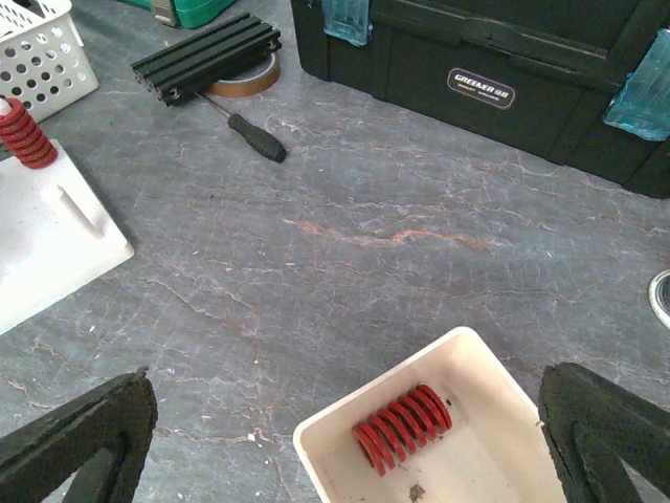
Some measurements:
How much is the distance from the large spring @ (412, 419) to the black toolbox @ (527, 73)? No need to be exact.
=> 0.28 m.
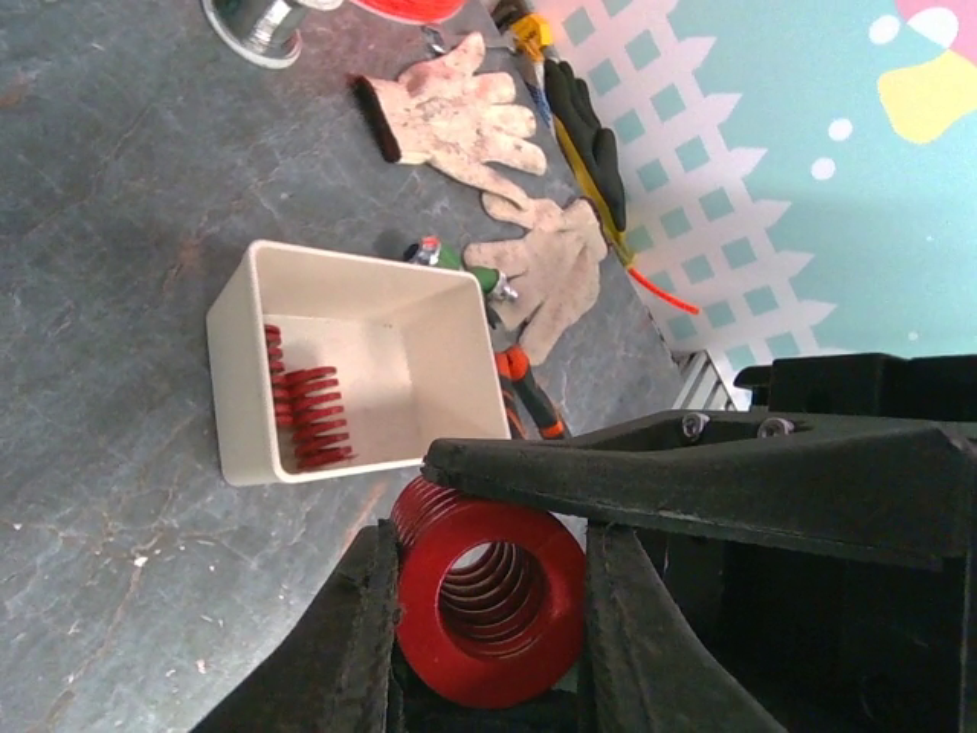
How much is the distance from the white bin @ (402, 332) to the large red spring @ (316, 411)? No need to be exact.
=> 0.10 m.
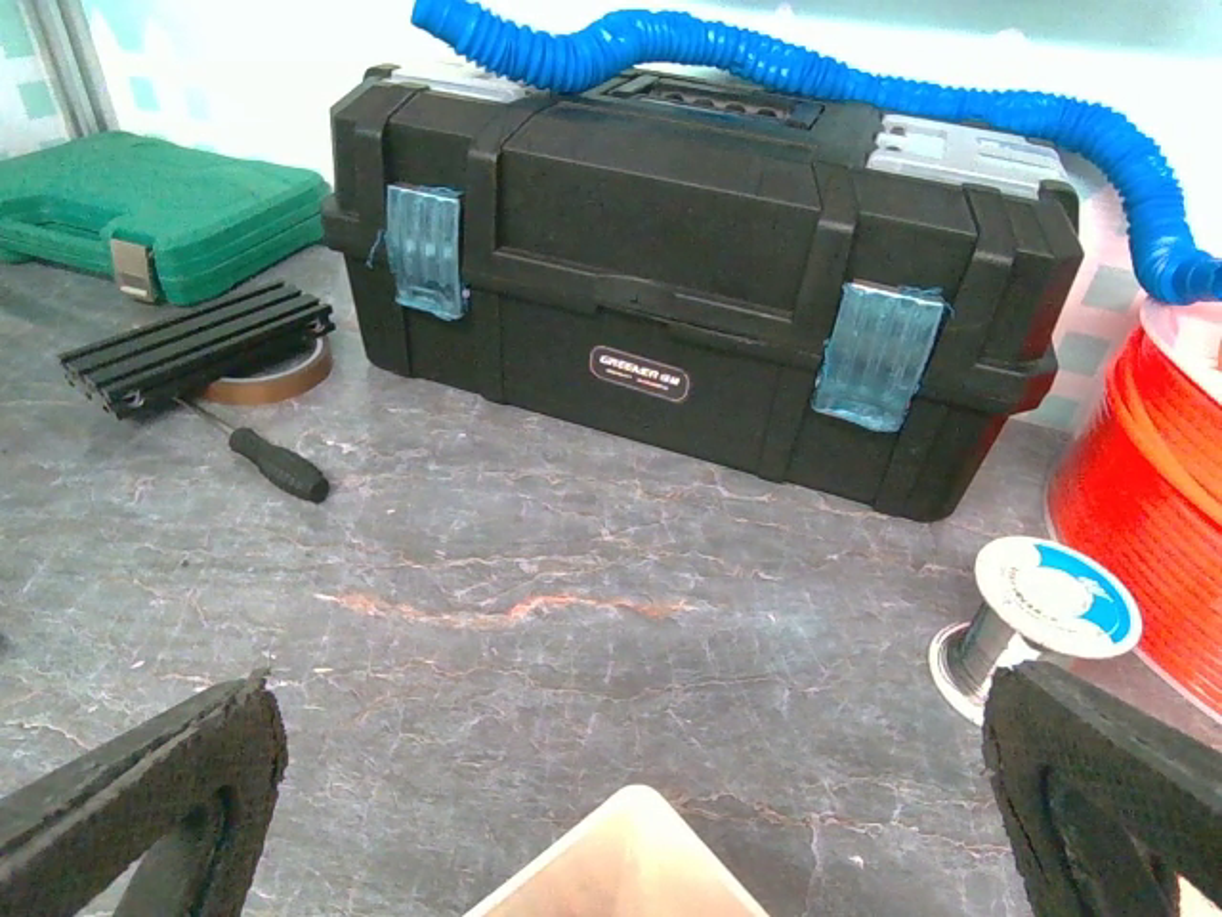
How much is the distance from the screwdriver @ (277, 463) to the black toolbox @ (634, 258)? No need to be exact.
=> 0.22 m.
